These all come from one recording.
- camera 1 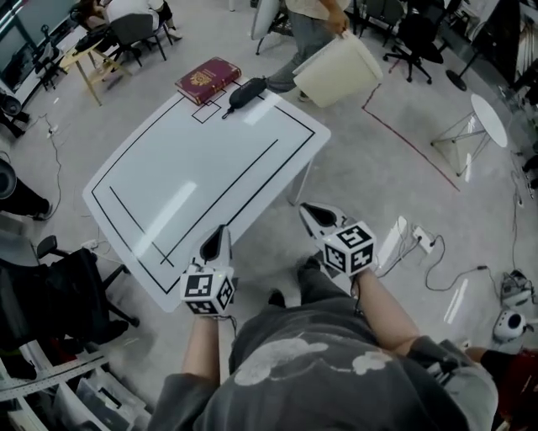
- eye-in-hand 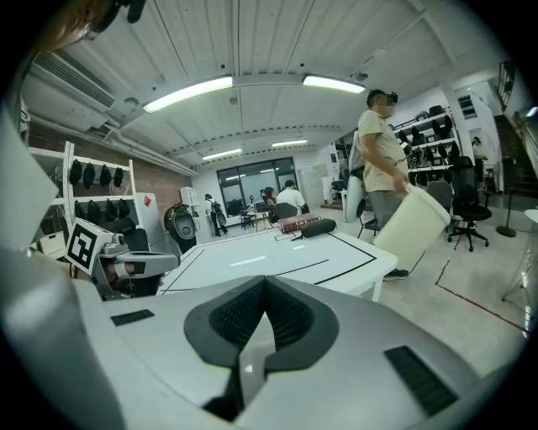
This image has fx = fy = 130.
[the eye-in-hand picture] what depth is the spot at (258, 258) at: The spot at (258, 258) lies at roughly 45 cm from the camera.
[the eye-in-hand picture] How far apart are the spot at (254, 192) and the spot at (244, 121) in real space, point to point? The real-world distance between the spot at (254, 192) and the spot at (244, 121) is approximately 228 cm.
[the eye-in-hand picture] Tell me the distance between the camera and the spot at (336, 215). In camera coordinates, the spot at (336, 215) has a depth of 358 cm.
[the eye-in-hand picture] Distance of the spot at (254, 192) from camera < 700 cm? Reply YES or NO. YES
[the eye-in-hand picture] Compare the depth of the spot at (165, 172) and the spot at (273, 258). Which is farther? Between the spot at (165, 172) and the spot at (273, 258), the object deeper in the scene is the spot at (165, 172).
